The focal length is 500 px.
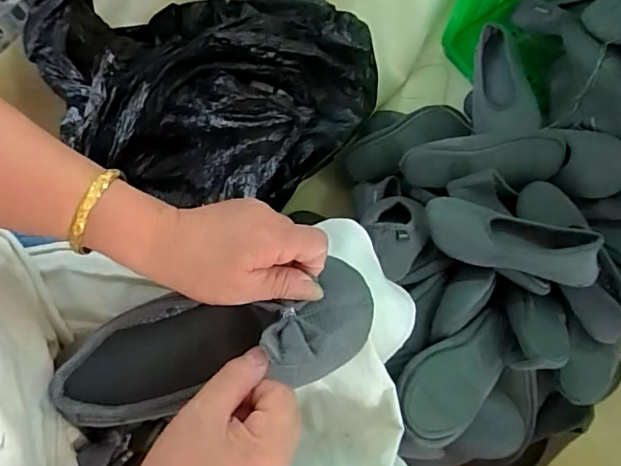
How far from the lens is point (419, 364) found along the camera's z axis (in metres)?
0.575

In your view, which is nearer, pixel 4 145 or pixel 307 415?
pixel 4 145

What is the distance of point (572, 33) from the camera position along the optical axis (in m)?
0.831

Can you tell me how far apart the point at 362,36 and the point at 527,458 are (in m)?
0.704

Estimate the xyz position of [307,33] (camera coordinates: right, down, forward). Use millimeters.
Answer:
(-4, -303, 752)

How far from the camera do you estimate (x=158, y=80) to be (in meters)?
0.589

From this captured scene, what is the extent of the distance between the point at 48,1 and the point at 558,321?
2.562 ft

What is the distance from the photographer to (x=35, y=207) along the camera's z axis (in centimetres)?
29.6

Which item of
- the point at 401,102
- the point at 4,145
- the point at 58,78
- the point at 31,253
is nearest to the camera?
the point at 4,145

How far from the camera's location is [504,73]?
2.699ft

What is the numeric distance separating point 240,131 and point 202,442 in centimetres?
46.5

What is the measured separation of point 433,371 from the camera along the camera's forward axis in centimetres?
57.6

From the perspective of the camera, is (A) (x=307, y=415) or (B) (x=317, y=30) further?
(B) (x=317, y=30)

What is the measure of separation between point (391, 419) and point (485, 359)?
25.0cm

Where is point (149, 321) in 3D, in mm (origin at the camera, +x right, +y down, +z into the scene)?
(-126, 69, 386)

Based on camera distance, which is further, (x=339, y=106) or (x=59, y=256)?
(x=339, y=106)

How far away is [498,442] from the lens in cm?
61.3

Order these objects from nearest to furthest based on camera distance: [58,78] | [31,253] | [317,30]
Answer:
[31,253] < [58,78] < [317,30]

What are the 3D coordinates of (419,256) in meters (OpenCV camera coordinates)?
(0.150, 0.032, 0.681)

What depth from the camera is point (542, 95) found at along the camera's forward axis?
3.023 feet

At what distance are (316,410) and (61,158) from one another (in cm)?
29.9

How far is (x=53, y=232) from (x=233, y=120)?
0.358m

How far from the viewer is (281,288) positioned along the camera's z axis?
1.117 ft
